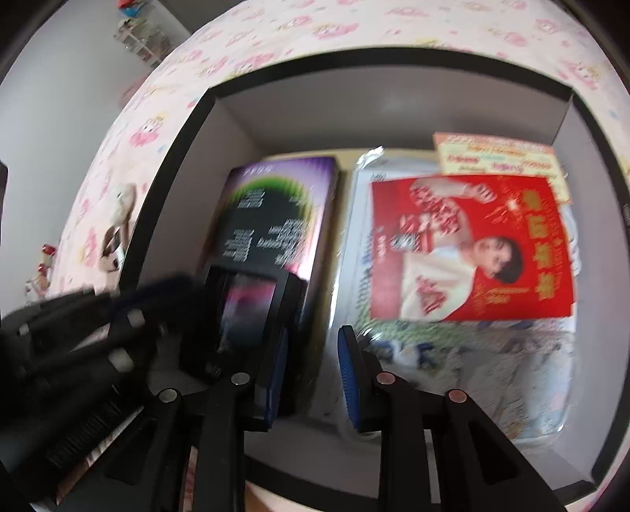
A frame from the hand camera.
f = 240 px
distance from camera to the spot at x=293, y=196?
approx. 16.9 centimetres
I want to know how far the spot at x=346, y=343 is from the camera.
approx. 10.7 centimetres
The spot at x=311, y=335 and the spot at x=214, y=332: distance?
approx. 6.6 centimetres
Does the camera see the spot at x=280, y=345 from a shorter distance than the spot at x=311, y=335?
yes
